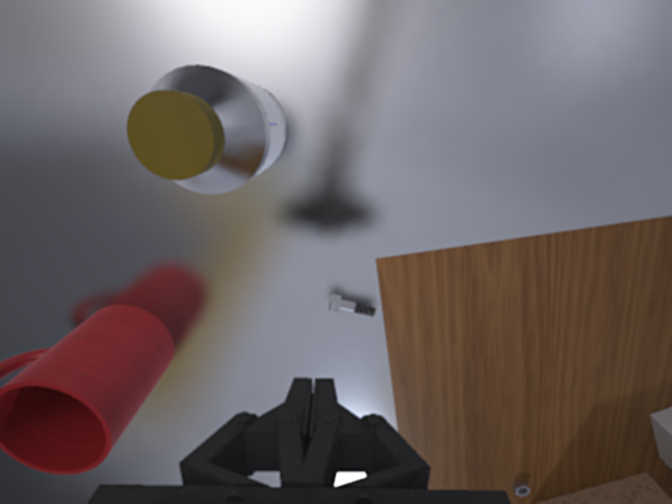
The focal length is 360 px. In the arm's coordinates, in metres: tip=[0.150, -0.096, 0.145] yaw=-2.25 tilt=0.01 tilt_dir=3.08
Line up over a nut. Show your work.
Nut: pixel (521, 487)
Spot straight below the gripper: (324, 274)
Offset right in the image: about 0.180 m
Offset up in the image: about -0.211 m
Image right, in the arm's axes = (cos(yaw), sin(yaw)) = (cos(-2.25), sin(-2.25)) = (-0.628, -0.778)
Image up, in the arm's axes = (-sin(yaw), cos(yaw)) = (0.778, -0.628)
Move = offset right * image right + offset up * image up = 0.180 * (-0.628, -0.778) + (-0.211) * (0.778, -0.628) = (-0.277, -0.008) m
Goal = tip + move = (0.150, -0.096) + (-0.277, -0.008) = (-0.127, -0.104) m
Distance to move = sqrt((-0.277)^2 + (-0.008)^2) = 0.277 m
Lined up already (within 0.02 m)? 0.277 >= 0.02, so no
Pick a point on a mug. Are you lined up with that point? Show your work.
Mug: pixel (91, 373)
Spot straight below the gripper: (324, 274)
Offset right in the image: about -0.134 m
Offset up in the image: about -0.033 m
Image right, in the arm's axes = (cos(yaw), sin(yaw)) = (cos(-2.25), sin(-2.25)) = (-0.628, -0.778)
Image up, in the arm's axes = (-sin(yaw), cos(yaw)) = (0.778, -0.628)
Move = offset right * image right + offset up * image up = -0.134 * (-0.628, -0.778) + (-0.033) * (0.778, -0.628) = (0.058, 0.125) m
Goal = tip + move = (0.150, -0.096) + (0.058, 0.125) = (0.208, 0.029) m
Distance to move = sqrt(0.058^2 + 0.125^2) = 0.138 m
Lined up (within 0.02 m)? 0.138 >= 0.02, so no
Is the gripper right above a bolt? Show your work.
Bolt: pixel (349, 306)
Spot straight below the gripper: (324, 274)
Offset right in the image: about 0.019 m
Offset up in the image: about -0.021 m
Image right, in the arm's axes = (cos(yaw), sin(yaw)) = (cos(-2.25), sin(-2.25)) = (-0.628, -0.778)
Image up, in the arm's axes = (-sin(yaw), cos(yaw)) = (0.778, -0.628)
Move = offset right * image right + offset up * image up = 0.019 * (-0.628, -0.778) + (-0.021) * (0.778, -0.628) = (-0.028, -0.002) m
Goal = tip + move = (0.150, -0.096) + (-0.028, -0.002) = (0.122, -0.098) m
Distance to move = sqrt((-0.028)^2 + (-0.002)^2) = 0.028 m
Lined up (within 0.02 m)? 0.028 >= 0.02, so no
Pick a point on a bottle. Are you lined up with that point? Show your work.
Bottle: pixel (206, 130)
Spot straight below the gripper: (324, 274)
Offset right in the image: about -0.035 m
Offset up in the image: about 0.104 m
Image right, in the arm's axes = (cos(yaw), sin(yaw)) = (cos(-2.25), sin(-2.25)) = (-0.628, -0.778)
Image up, in the arm's axes = (-sin(yaw), cos(yaw)) = (0.778, -0.628)
Move = offset right * image right + offset up * image up = -0.035 * (-0.628, -0.778) + 0.104 * (0.778, -0.628) = (0.103, -0.038) m
Goal = tip + move = (0.150, -0.096) + (0.103, -0.038) = (0.253, -0.134) m
Distance to move = sqrt(0.103^2 + (-0.038)^2) = 0.110 m
Lined up (within 0.02 m)? 0.110 >= 0.02, so no
